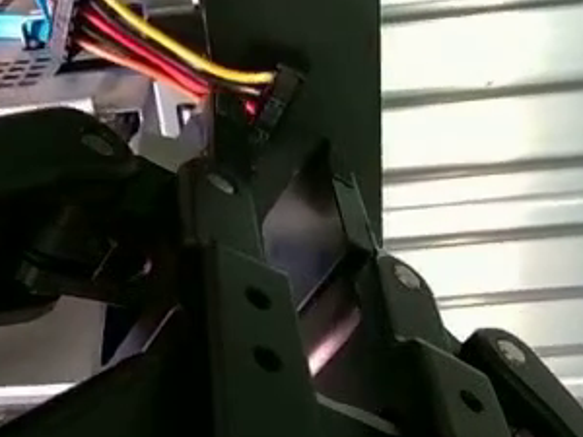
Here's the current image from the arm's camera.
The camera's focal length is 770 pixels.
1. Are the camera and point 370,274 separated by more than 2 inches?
yes
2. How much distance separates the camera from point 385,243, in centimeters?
Depth: 40.2 centimeters.
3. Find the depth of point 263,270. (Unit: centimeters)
Roughly 9.9 centimeters.
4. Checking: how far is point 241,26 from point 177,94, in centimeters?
Roughly 2.1 centimeters in a straight line.
